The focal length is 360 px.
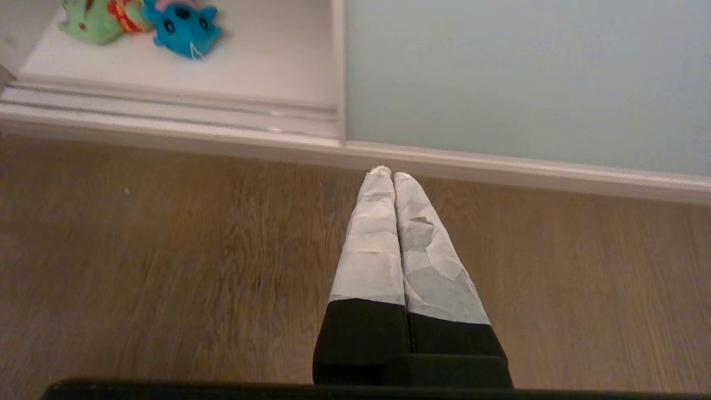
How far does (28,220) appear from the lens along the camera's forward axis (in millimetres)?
699

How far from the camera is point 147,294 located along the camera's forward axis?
0.653 m

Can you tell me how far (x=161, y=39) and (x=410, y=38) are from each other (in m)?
0.537

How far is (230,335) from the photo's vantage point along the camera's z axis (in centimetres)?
63.0

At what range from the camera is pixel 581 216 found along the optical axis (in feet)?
2.479

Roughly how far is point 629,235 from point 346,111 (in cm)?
64.8

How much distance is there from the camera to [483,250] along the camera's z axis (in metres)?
0.716

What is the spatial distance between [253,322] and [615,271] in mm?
717

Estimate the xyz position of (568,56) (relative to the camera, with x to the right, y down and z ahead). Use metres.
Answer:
(0.286, -0.194, 0.476)

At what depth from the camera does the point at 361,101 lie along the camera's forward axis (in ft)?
1.956

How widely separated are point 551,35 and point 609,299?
0.530m

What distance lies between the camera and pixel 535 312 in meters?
0.673

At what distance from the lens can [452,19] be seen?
17.28 inches

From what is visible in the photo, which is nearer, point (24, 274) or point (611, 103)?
point (611, 103)

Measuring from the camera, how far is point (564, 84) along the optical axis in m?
0.517

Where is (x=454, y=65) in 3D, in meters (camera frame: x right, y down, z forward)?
(0.139, -0.192, 0.504)

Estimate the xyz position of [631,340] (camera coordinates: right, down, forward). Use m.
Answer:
(0.518, 0.262, 0.662)

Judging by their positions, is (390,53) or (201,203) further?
(201,203)

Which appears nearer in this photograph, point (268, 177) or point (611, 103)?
point (611, 103)

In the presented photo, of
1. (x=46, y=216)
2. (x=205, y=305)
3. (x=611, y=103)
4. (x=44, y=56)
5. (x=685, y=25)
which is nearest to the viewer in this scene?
(x=685, y=25)

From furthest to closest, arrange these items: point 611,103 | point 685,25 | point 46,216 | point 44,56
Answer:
point 44,56
point 46,216
point 611,103
point 685,25

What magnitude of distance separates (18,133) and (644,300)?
1.347 meters

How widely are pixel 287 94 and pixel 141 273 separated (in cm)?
45.2
